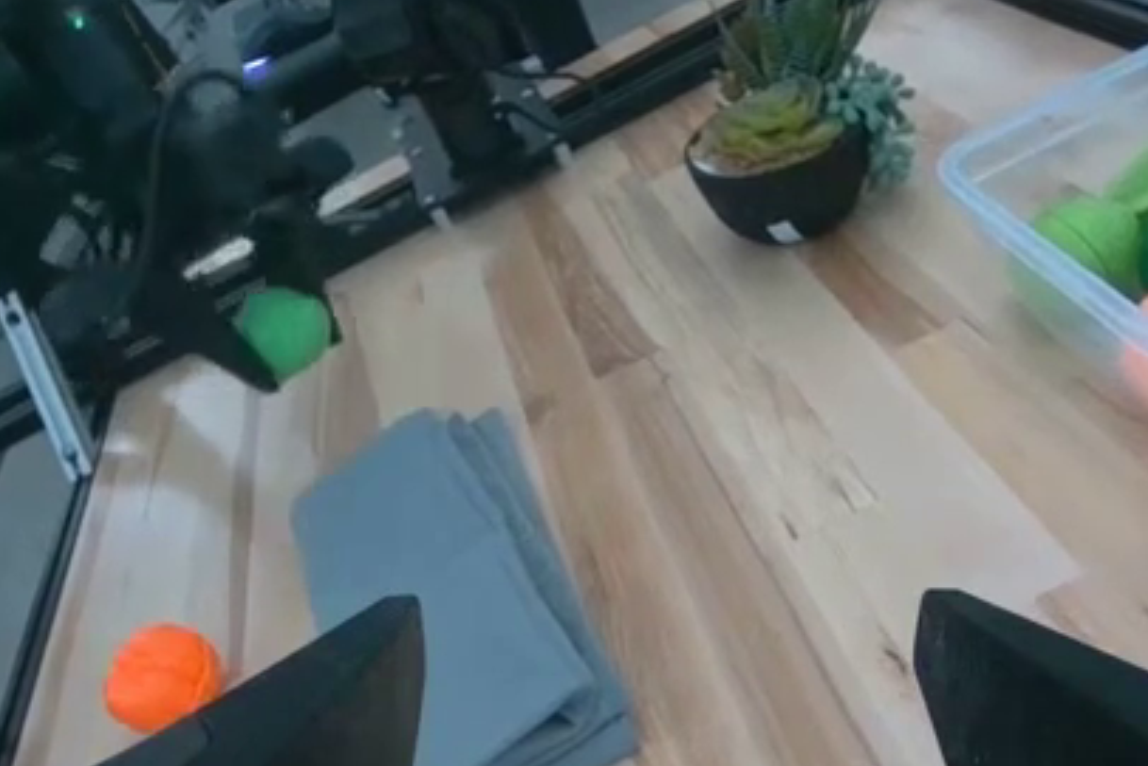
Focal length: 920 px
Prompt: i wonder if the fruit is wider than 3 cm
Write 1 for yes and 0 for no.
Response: 1

